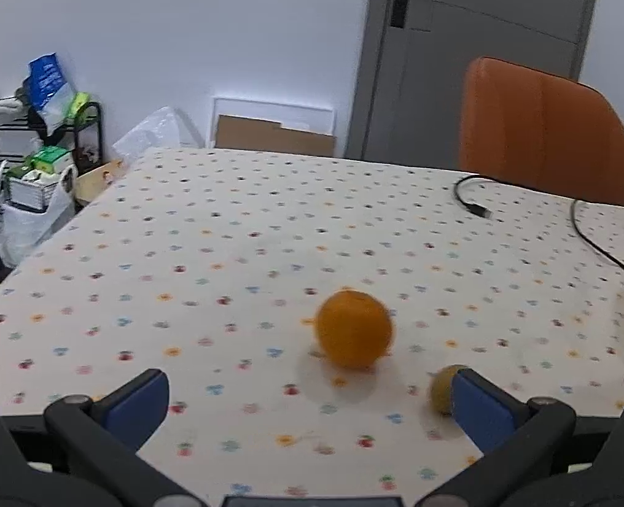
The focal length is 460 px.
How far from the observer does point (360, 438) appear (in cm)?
19.9

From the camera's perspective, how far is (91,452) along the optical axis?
70mm

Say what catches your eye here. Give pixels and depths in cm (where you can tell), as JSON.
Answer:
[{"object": "black cable", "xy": [608, 256]}, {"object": "orange chair", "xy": [551, 139], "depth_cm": 70.3}, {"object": "small green-brown fruit", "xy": [441, 388]}]

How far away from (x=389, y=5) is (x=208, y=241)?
4.836ft

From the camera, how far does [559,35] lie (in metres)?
1.457

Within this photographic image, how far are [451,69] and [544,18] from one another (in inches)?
17.84

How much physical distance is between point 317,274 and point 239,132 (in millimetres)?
1439

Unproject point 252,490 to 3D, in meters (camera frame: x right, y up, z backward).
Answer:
(-0.025, -0.097, -0.169)

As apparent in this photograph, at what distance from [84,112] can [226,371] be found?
169.6 centimetres

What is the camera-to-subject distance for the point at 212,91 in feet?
5.403

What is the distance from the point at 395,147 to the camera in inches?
67.99

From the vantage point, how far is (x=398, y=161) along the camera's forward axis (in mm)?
1750

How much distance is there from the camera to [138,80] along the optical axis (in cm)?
162.1

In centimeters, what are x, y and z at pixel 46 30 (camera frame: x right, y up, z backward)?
(-109.3, 93.1, -149.6)

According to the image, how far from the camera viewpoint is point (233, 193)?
0.416 metres

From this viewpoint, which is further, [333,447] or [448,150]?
[448,150]

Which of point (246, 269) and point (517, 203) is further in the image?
point (517, 203)

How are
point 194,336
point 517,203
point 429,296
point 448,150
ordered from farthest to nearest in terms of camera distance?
point 448,150 > point 517,203 > point 429,296 > point 194,336
